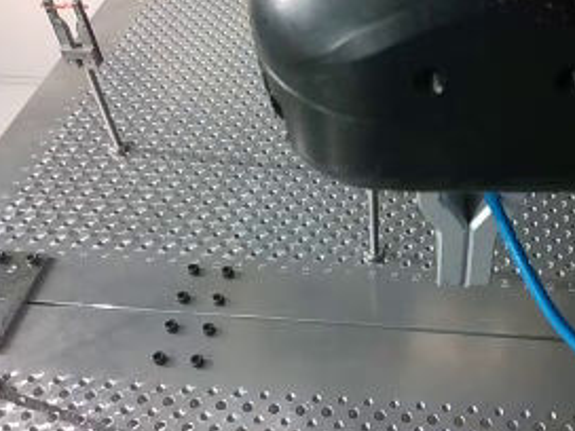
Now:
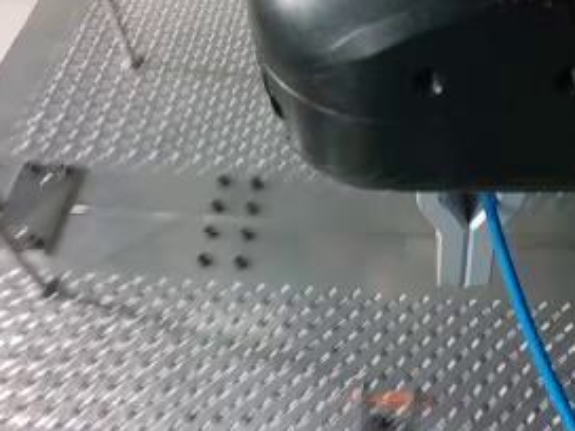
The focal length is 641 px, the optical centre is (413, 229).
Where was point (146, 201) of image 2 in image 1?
[111, 292]
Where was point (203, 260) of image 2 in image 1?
[161, 358]
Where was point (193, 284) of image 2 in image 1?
[145, 384]
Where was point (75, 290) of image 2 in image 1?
[20, 391]
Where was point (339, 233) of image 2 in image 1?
[309, 327]
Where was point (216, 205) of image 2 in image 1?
[183, 297]
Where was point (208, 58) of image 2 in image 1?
[197, 142]
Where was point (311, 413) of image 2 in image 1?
out of view
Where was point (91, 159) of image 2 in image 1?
[63, 247]
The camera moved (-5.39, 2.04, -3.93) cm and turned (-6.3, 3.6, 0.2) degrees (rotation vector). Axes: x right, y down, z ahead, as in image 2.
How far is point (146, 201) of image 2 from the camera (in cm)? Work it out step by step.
Match in image 1: (111, 292)
Lens distortion: small
Without the rotation = (111, 292) rotated by (6.3, -3.6, -0.2) degrees = (62, 223)
Shift in x = 62 - 146 = -84 px
Pixels from centre = 62 - 413 = -351 px
Depth = (focal length * move right - pixels from centre * move ahead) / shift = (641 * (-5.39) - (-351) * (-3.93)) / (-84) = (-3454.99 - 1379.43) / (-84) = -4834.42 / (-84) = 57.6 cm
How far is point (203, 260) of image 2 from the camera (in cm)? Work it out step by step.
Match in image 1: (161, 358)
Lens distortion: small
Without the rotation = (161, 358) rotated by (6.3, -3.6, -0.2) degrees = (118, 289)
Shift in x = 118 - 203 = -85 px
Pixels from centre = 118 - 413 = -295 px
Depth = (focal length * move right - pixels from centre * move ahead) / shift = (641 * (-5.39) - (-295) * (-3.93)) / (-85) = (-3454.99 - 1159.35) / (-85) = -4614.34 / (-85) = 54.3 cm
